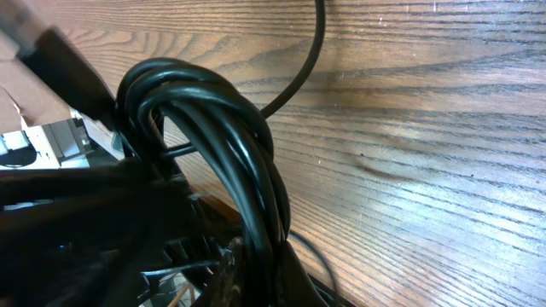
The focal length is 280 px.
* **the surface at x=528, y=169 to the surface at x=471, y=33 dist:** 6.2 centimeters
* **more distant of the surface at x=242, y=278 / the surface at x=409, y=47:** The surface at x=409, y=47
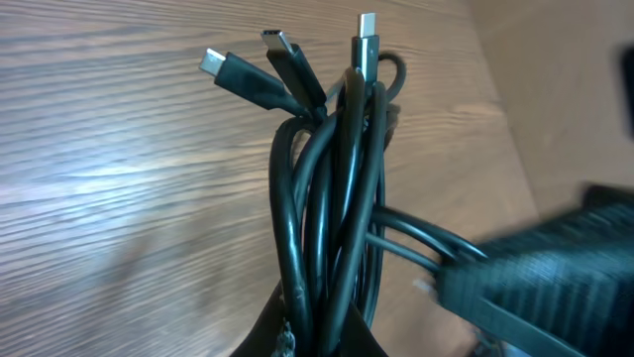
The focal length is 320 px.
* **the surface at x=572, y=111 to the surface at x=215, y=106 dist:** 73.2 centimeters
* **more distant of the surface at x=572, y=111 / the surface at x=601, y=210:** The surface at x=572, y=111
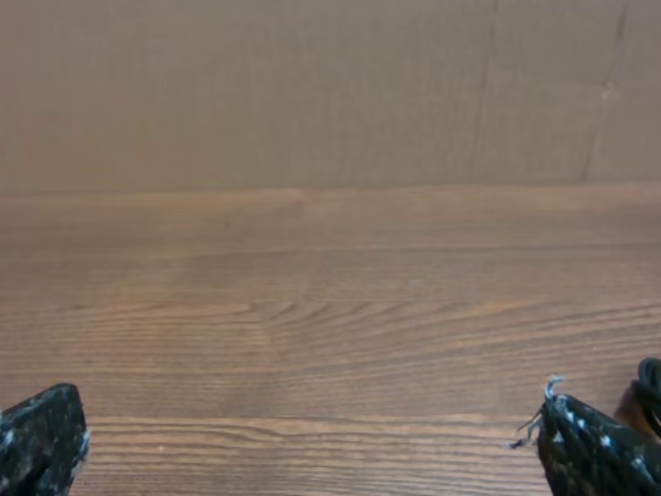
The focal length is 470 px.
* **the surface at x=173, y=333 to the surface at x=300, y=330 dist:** 10.4 centimeters
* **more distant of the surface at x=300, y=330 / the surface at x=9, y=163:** The surface at x=9, y=163
